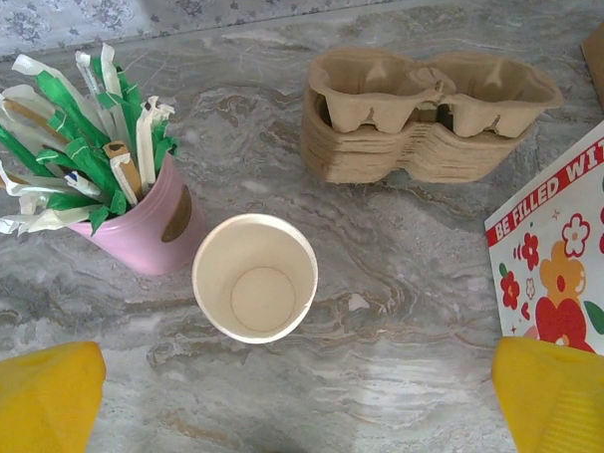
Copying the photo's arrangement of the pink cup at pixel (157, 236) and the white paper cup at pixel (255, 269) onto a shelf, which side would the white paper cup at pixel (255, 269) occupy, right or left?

right

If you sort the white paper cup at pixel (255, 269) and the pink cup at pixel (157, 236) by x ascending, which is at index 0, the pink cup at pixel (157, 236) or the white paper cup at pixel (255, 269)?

the pink cup

